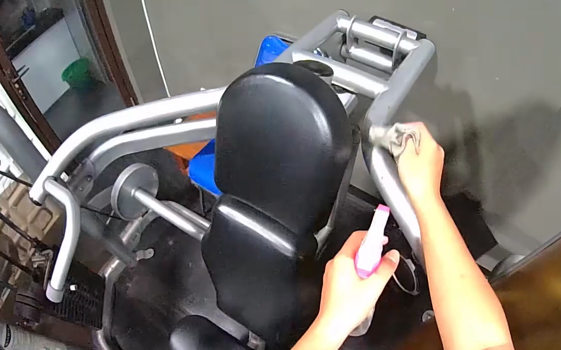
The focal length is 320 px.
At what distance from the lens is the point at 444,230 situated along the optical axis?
1.213 ft

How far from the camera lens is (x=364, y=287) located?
33.8cm

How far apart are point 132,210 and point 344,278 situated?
1.243m

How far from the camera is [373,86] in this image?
614mm

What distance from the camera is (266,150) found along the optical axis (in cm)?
53.0

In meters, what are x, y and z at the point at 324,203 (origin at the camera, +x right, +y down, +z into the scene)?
(0.075, 0.049, 0.535)

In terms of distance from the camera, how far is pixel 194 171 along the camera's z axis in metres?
1.335

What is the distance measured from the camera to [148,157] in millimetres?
2092

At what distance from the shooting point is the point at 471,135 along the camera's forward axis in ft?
3.220

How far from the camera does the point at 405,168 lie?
435 mm

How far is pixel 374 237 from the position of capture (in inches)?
13.37

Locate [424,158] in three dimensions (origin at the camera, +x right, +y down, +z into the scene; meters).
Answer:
(0.206, -0.030, 0.424)

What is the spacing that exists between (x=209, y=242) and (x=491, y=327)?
644mm

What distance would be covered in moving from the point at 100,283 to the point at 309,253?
1.205 m

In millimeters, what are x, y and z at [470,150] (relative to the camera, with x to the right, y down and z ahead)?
(691, -120, 1014)
